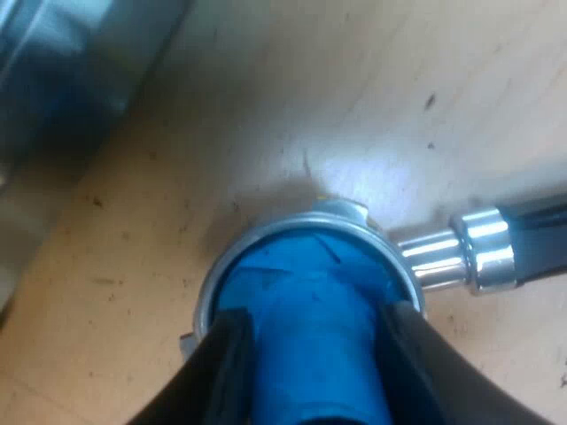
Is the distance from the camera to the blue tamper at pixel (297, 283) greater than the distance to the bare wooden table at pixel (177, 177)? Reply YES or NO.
NO

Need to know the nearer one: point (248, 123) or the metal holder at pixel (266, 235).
The metal holder at pixel (266, 235), it seems.

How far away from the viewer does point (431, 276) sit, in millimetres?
It's 159 mm away.

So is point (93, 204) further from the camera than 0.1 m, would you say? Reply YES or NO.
YES

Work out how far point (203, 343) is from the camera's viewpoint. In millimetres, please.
It's 99 mm away.

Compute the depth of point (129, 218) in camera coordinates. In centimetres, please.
Its depth is about 16.8 cm.

